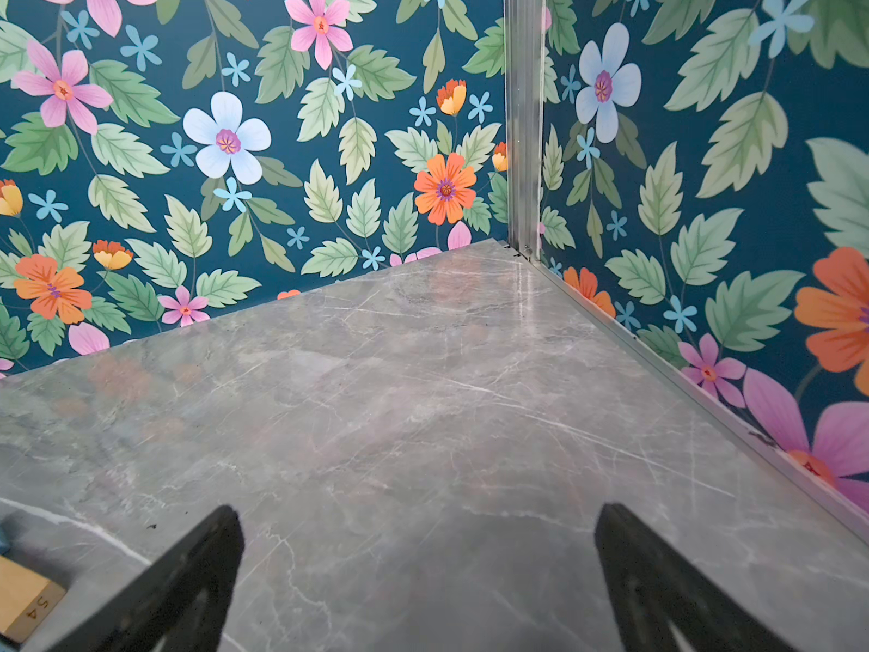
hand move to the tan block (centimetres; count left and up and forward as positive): [23, -14, 6]
